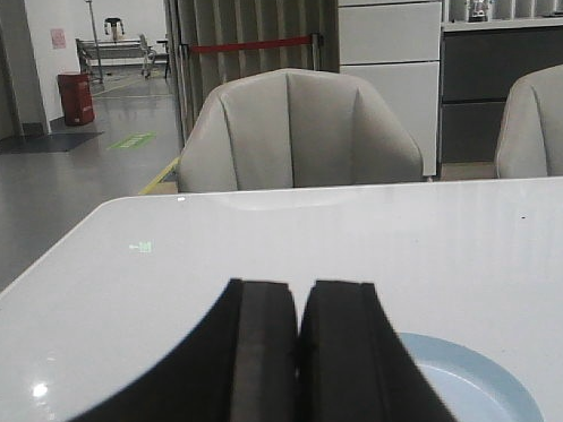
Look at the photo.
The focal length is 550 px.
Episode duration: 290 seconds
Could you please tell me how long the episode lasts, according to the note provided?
290 seconds

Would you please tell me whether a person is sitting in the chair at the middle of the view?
No, it's empty.

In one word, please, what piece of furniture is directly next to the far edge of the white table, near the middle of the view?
Chair

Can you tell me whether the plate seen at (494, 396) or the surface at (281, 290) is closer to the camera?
surface at (281, 290)

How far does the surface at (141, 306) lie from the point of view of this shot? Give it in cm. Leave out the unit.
57.3

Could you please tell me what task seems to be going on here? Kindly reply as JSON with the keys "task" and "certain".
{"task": "a gripper is positioned over a round, pale item on a white surface, perhaps to handle it", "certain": false}

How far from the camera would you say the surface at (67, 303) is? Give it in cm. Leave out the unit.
58.9

